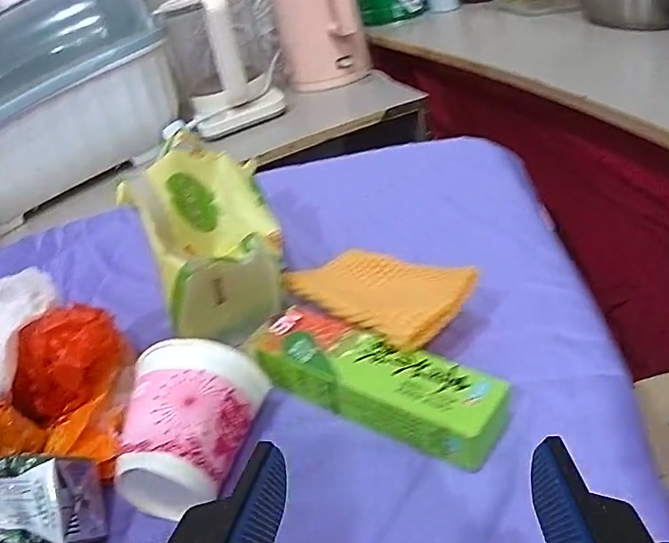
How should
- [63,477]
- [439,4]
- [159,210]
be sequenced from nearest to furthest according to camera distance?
[63,477] < [159,210] < [439,4]

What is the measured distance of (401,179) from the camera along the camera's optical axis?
1.663 feet

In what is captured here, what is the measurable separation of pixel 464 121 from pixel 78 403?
29.49 inches

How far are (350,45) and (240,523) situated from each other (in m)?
0.864

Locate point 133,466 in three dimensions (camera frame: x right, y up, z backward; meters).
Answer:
(-0.099, -0.091, -0.242)

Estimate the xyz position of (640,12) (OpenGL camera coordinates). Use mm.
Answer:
(440, 402, -672)

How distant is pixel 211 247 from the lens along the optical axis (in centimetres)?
35.8

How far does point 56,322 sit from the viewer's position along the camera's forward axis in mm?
307

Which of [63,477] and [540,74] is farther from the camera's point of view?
[540,74]

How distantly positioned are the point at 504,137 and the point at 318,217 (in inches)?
17.02

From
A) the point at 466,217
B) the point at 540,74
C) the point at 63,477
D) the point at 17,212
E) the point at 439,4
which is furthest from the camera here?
the point at 439,4

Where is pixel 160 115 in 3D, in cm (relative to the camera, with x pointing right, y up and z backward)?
(-26.3, 23.3, -77.7)

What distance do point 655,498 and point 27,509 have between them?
0.318 m

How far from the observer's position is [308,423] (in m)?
0.304

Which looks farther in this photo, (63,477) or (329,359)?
(329,359)

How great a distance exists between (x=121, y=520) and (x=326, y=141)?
1.882 ft

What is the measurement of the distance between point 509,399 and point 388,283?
0.105 meters

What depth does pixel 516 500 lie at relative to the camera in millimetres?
235

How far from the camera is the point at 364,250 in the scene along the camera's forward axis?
401 millimetres

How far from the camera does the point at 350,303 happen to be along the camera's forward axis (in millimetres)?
331

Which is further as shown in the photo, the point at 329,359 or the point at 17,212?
the point at 17,212

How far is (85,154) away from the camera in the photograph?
74.6cm

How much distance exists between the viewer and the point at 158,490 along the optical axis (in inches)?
9.90
